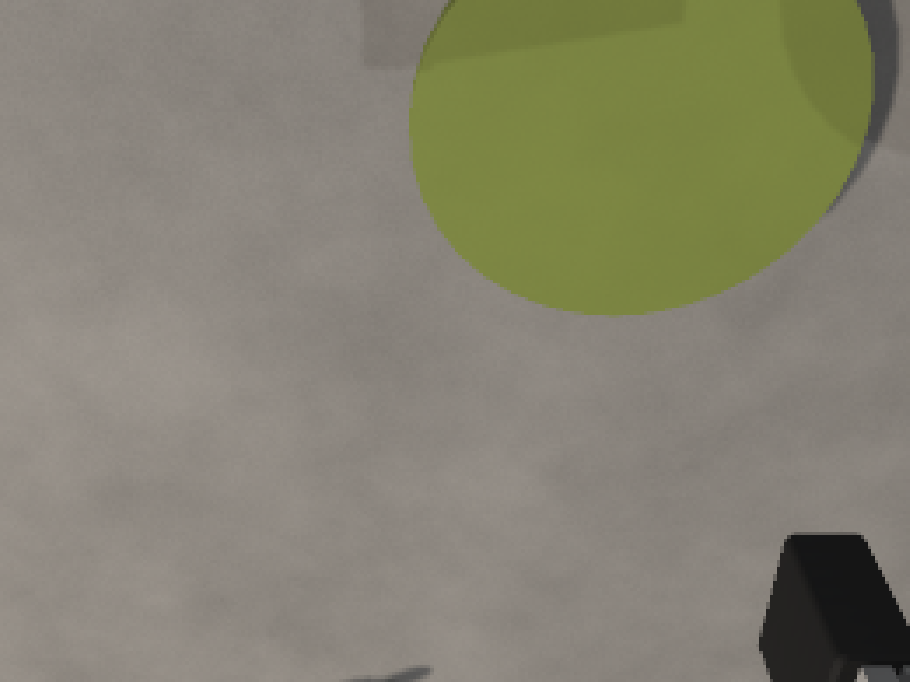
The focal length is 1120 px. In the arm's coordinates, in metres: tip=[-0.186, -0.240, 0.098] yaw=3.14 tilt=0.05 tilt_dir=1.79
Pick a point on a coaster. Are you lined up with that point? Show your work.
Coaster: pixel (642, 103)
Spot straight below the gripper: (335, 68)
Gap right in the picture ≈ 0.061 m
Gap up in the picture ≈ -0.005 m
Picture right, in the arm's axes = (cos(yaw), sin(yaw)) = (cos(3.14), sin(3.14)) = (-1.000, 0.002)
Picture up, in the arm's axes = (-sin(yaw), cos(yaw)) = (-0.002, -1.000)
Move = gap right · picture right + gap up · picture up = 0.061 · (-1.000, 0.002) + (-0.005) · (-0.002, -1.000) = (-0.061, 0.005) m
Goal = tip + move = (-0.186, -0.240) + (-0.061, 0.005) = (-0.247, -0.235) m
Distance to move = √((-0.061)² + 0.005²) = 0.061 m
Lined up (within 0.02 m)? 0.061 ≥ 0.02, so no
